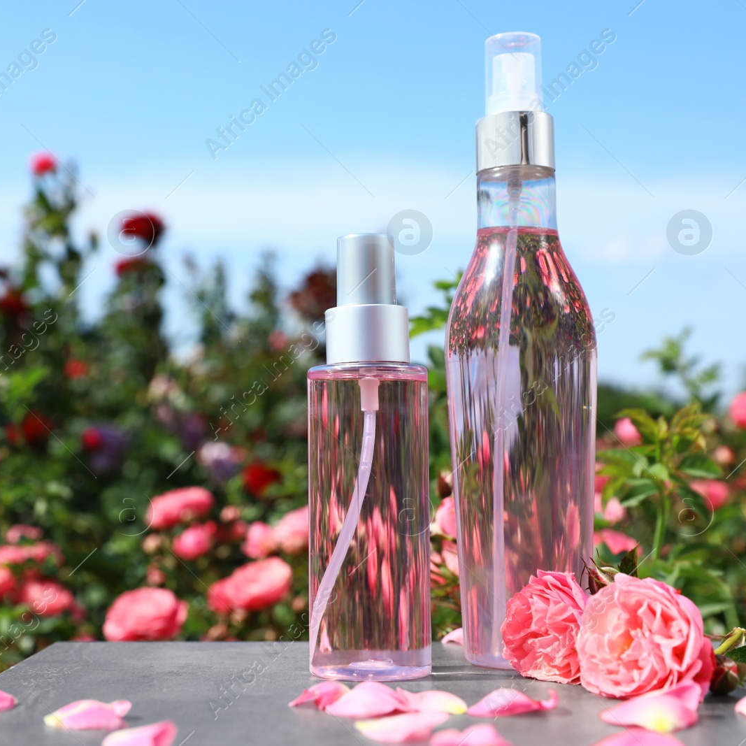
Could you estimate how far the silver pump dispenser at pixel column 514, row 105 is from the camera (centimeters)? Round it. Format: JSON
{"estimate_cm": 46}
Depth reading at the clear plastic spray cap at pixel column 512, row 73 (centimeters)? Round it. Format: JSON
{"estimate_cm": 46}
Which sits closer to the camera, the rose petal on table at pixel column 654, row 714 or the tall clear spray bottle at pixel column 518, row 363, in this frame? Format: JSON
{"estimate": "rose petal on table"}
